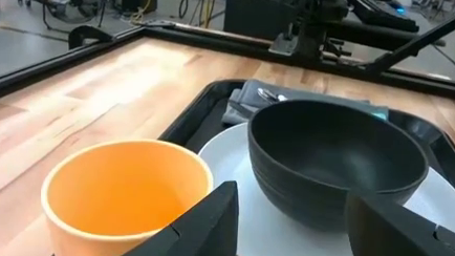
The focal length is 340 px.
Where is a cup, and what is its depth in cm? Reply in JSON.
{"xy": [127, 185], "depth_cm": 22.0}
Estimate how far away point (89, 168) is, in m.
0.20
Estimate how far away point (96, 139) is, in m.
0.36
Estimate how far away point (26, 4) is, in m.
4.25
